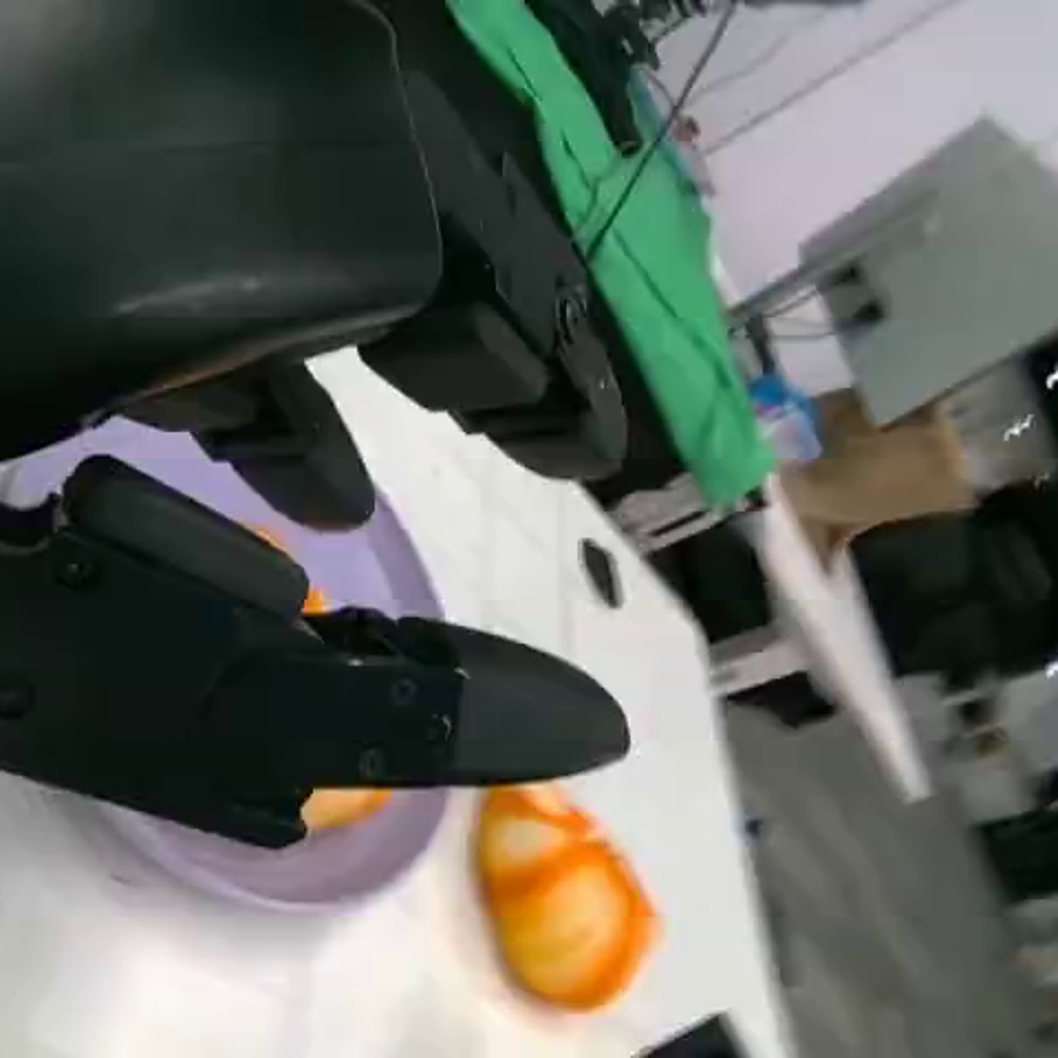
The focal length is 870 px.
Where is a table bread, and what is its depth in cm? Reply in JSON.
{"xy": [560, 904], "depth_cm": 34.6}
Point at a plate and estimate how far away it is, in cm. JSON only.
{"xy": [281, 871], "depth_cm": 26.6}
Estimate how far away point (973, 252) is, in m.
1.191
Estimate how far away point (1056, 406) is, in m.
4.951
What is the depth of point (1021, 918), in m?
4.750
